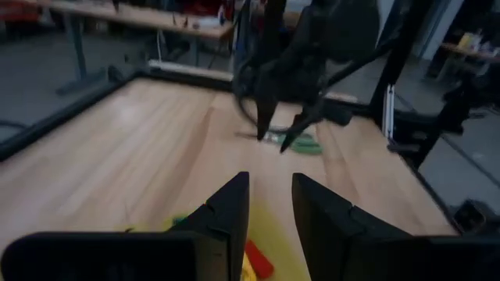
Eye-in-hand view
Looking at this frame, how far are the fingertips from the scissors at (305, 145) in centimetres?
roughly 45.0 cm
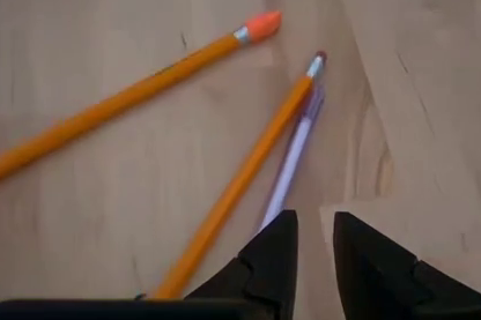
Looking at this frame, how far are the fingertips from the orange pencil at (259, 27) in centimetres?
roughly 13.3 cm
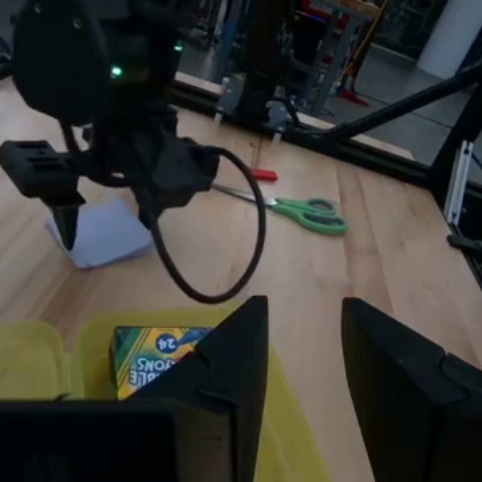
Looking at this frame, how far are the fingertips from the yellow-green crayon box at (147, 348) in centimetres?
roughly 21.4 cm
